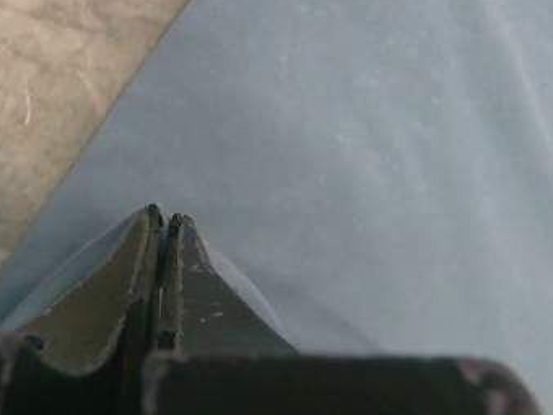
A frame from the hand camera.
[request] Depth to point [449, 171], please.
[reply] It's roughly 29.7 cm from the lens.
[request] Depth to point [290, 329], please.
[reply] It's roughly 25.8 cm from the lens.
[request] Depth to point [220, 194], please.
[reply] It's roughly 23.9 cm from the lens.
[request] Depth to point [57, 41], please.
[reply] It's roughly 20.3 cm from the lens.
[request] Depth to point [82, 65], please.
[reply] It's roughly 20.8 cm from the lens.
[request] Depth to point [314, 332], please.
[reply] It's roughly 26.4 cm from the lens.
